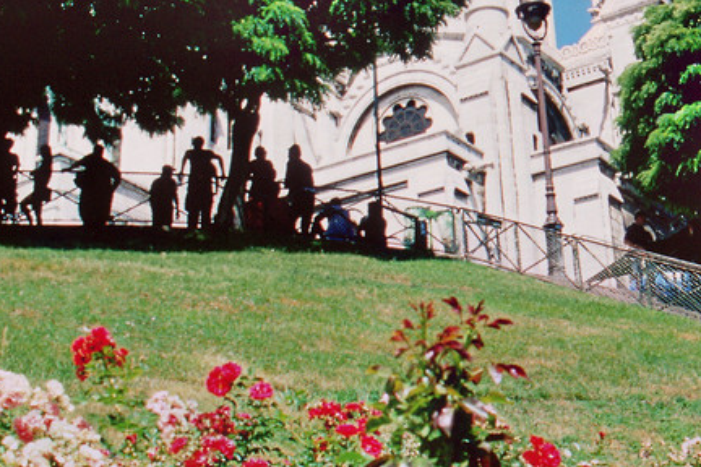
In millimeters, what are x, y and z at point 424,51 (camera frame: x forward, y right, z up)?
(21844, 1293, 3227)

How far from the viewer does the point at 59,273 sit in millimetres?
13376

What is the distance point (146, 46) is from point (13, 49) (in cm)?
206

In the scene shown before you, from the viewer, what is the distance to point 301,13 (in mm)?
18154

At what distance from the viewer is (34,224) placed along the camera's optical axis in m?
18.5

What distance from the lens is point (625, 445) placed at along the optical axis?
866 cm

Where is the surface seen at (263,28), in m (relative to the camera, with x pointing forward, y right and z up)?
(17.94, -1.26, 3.03)

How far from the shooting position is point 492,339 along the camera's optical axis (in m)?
11.5

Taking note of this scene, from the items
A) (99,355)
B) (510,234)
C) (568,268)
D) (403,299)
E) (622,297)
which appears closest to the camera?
(99,355)

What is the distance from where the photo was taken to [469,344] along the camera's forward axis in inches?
158

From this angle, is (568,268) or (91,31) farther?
(568,268)

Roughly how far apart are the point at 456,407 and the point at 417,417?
0.15 meters

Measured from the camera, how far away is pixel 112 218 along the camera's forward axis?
2024cm

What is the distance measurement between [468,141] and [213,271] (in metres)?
24.9

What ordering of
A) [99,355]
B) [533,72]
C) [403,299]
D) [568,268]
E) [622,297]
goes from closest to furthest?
[99,355] < [403,299] < [622,297] < [568,268] < [533,72]

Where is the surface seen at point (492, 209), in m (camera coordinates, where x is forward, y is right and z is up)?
(37.38, 4.12, 0.74)

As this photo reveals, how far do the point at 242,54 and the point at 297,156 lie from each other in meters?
3.00

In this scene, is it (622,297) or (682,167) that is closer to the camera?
(622,297)

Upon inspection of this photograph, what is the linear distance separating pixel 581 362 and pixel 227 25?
8860mm

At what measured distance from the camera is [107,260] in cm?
1471

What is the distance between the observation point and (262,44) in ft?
57.6

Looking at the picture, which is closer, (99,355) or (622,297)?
(99,355)

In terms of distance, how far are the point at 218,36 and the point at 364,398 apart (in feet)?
35.0
